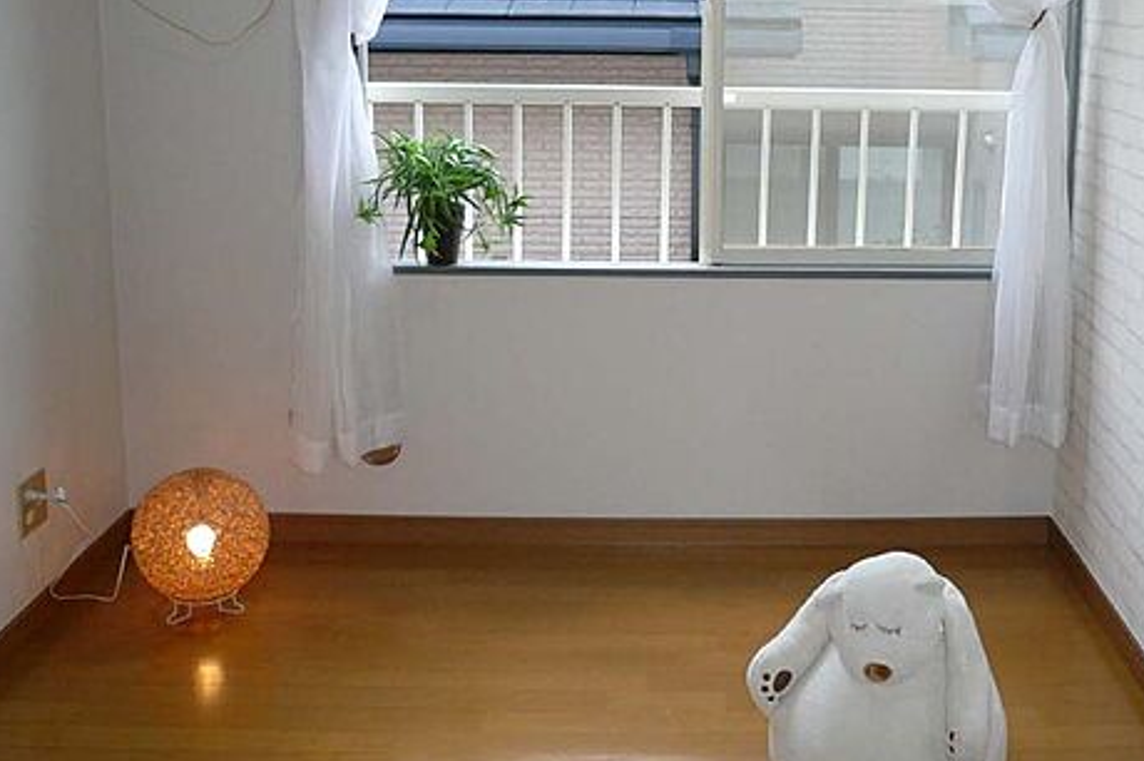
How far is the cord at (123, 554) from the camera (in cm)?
283.8
